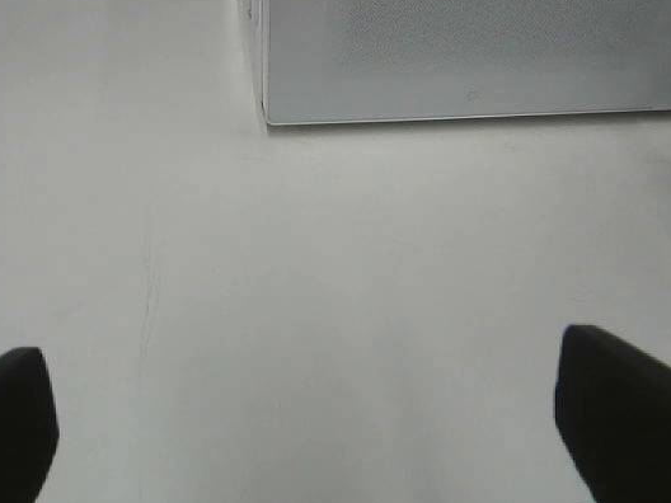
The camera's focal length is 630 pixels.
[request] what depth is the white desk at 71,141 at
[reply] 500 millimeters.
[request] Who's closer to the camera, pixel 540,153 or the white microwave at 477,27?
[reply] The white microwave at 477,27.
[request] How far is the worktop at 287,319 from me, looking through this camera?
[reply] 412 millimeters.
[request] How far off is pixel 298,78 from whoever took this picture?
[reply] 474 millimeters.
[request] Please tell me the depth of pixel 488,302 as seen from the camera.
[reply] 433 millimeters.
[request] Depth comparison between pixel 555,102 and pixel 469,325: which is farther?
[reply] Pixel 555,102.
